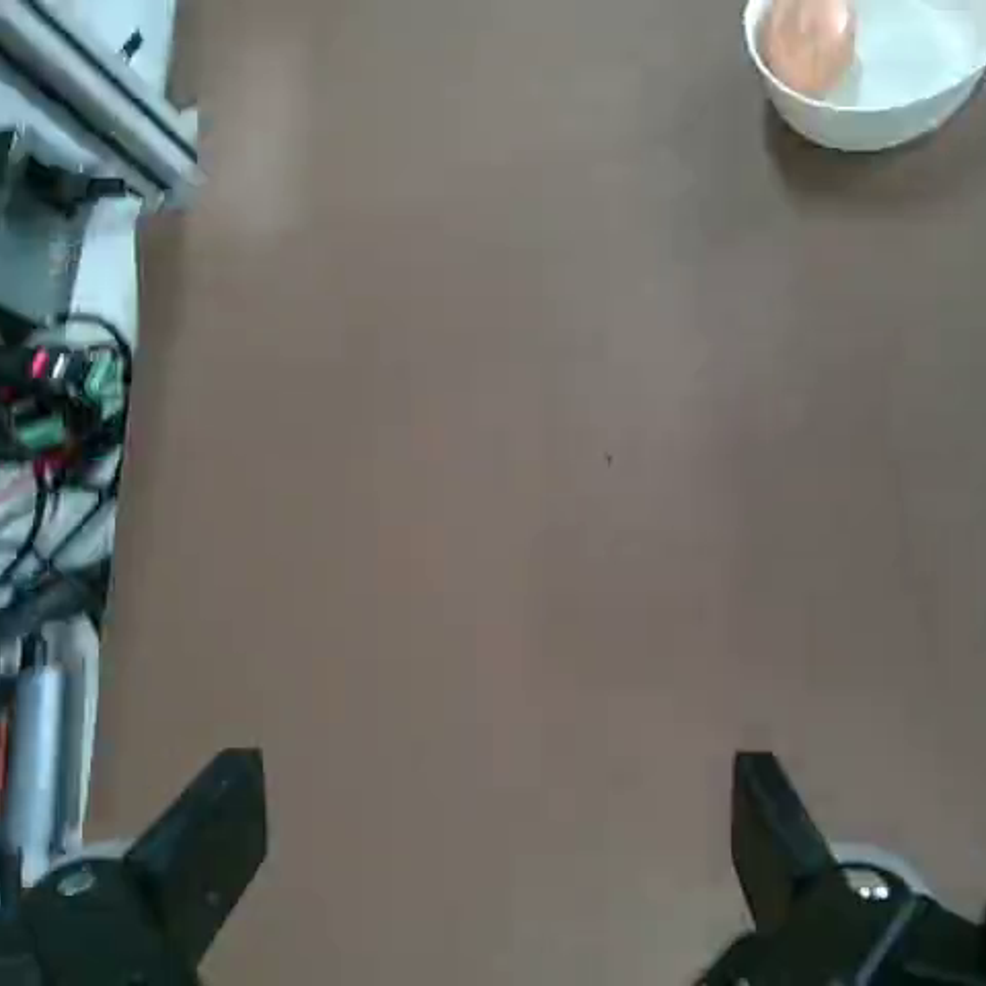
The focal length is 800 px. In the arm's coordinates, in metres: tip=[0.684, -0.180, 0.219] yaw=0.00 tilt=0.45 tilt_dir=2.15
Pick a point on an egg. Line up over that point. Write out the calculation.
Egg: pixel (810, 35)
Going straight down, the gripper lands at: (660, 730)
Offset right in the picture ≈ 0.091 m
Offset up in the picture ≈ 0.332 m
Picture right, in the arm's axes = (cos(yaw), sin(yaw)) = (cos(0.00), sin(0.00)) = (1.000, 0.000)
Picture up, in the arm's axes = (-sin(yaw), cos(yaw)) = (0.000, 1.000)
Move = offset right × picture right + offset up × picture up = 0.091 × (1.000, 0.000) + 0.332 × (0.000, 1.000) = (0.091, 0.332) m
Goal = tip + move = (0.684, -0.180) + (0.091, 0.332) = (0.775, 0.152) m
Length of the move = √(0.091² + 0.332²) = 0.344 m
Lined up before moving (within 0.02 m)? 0.344 ≥ 0.02, so no
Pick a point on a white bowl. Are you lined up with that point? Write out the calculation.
White bowl: pixel (923, 50)
Going straight down, the gripper lands at: (660, 730)
Offset right in the picture ≈ 0.145 m
Offset up in the picture ≈ 0.327 m
Picture right, in the arm's axes = (cos(yaw), sin(yaw)) = (cos(0.00), sin(0.00)) = (1.000, 0.000)
Picture up, in the arm's axes = (-sin(yaw), cos(yaw)) = (0.000, 1.000)
Move = offset right × picture right + offset up × picture up = 0.145 × (1.000, 0.000) + 0.327 × (0.000, 1.000) = (0.145, 0.327) m
Goal = tip + move = (0.684, -0.180) + (0.145, 0.327) = (0.829, 0.147) m
Length of the move = √(0.145² + 0.327²) = 0.358 m
Lined up (within 0.02 m)? 0.358 ≥ 0.02, so no
